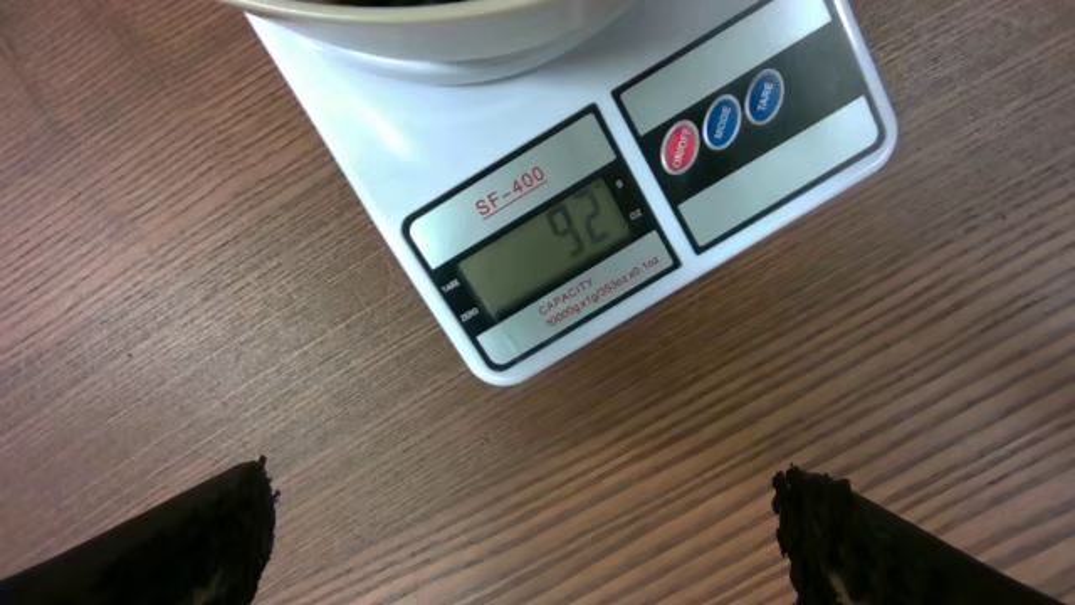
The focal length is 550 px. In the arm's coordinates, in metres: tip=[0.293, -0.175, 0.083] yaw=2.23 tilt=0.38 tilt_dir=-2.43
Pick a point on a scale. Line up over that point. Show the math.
Scale: pixel (568, 184)
Going straight down, the gripper lands at: (542, 381)
Gap right in the image ≈ 0.007 m
Gap up in the image ≈ 0.064 m
Image right, in the arm's axes = (cos(yaw), sin(yaw)) = (cos(2.23), sin(2.23)) = (-0.612, 0.790)
Image up, in the arm's axes = (-sin(yaw), cos(yaw)) = (-0.790, -0.612)
Move = gap right × image right + gap up × image up = 0.007 × (-0.612, 0.790) + 0.064 × (-0.790, -0.612) = (-0.055, -0.034) m
Target = tip + move = (0.293, -0.175) + (-0.055, -0.034) = (0.238, -0.209) m
Distance to move = √((-0.055)² + (-0.034)²) = 0.065 m
Lined up before moving (within 0.02 m)? 0.065 ≥ 0.02, so no
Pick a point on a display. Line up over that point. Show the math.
Display: pixel (580, 229)
Going straight down, the gripper lands at: (542, 381)
Gap right in the image ≈ 0.011 m
Gap up in the image ≈ 0.051 m
Image right, in the arm's axes = (cos(yaw), sin(yaw)) = (cos(2.23), sin(2.23)) = (-0.612, 0.790)
Image up, in the arm's axes = (-sin(yaw), cos(yaw)) = (-0.790, -0.612)
Move = gap right × image right + gap up × image up = 0.011 × (-0.612, 0.790) + 0.051 × (-0.790, -0.612) = (-0.047, -0.023) m
Target = tip + move = (0.293, -0.175) + (-0.047, -0.023) = (0.246, -0.198) m
Distance to move = √((-0.047)² + (-0.023)²) = 0.052 m
Lined up before moving (within 0.02 m)? 0.052 ≥ 0.02, so no
